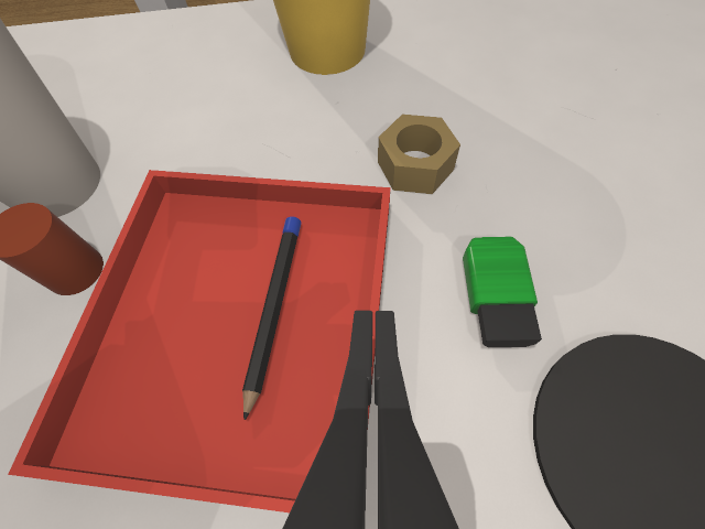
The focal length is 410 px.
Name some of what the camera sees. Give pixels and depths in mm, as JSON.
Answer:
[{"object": "nut", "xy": [420, 140], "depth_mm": 236}, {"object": "pencil", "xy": [270, 315], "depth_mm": 185}, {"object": "tray", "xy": [198, 338], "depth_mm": 190}, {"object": "plug", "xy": [501, 292], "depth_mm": 182}, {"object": "coaster", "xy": [657, 442], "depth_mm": 160}, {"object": "cylinder", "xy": [43, 249], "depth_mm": 179}]

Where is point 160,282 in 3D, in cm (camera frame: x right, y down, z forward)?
(-9.5, 0.9, 20.5)

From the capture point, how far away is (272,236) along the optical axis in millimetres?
215

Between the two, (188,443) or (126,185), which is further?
(126,185)

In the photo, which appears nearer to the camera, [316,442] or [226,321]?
[316,442]

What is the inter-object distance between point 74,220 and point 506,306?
232 mm

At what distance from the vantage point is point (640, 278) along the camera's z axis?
19.8 centimetres

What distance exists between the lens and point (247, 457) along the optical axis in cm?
16.5

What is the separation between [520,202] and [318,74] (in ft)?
0.527

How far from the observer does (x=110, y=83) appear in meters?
0.284

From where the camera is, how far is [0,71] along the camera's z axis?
0.170 m

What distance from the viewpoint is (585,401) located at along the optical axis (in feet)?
0.552

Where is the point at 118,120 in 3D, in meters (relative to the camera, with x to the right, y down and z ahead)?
(-0.150, -0.092, 0.266)

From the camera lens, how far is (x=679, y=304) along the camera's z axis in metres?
0.191

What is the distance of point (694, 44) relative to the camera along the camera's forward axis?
280 millimetres

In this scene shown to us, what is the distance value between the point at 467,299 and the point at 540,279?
3.8cm

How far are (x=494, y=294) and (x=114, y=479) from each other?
0.167m

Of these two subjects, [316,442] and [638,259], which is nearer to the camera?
[316,442]
